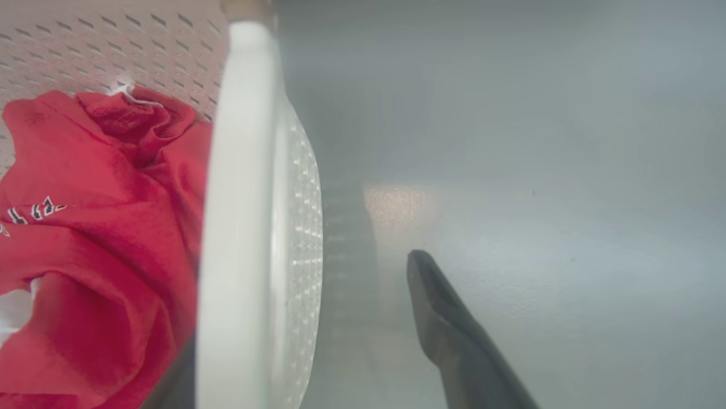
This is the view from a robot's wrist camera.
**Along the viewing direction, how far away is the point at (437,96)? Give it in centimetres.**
That's 18.6 centimetres.

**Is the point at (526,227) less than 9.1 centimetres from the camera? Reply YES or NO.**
NO

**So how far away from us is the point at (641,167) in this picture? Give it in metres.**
The point at (641,167) sits about 0.170 metres away.

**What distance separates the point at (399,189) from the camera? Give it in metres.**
The depth is 0.180 metres.

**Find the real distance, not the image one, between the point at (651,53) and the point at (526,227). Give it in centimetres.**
Around 10.5 centimetres.

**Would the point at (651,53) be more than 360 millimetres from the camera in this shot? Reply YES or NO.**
NO

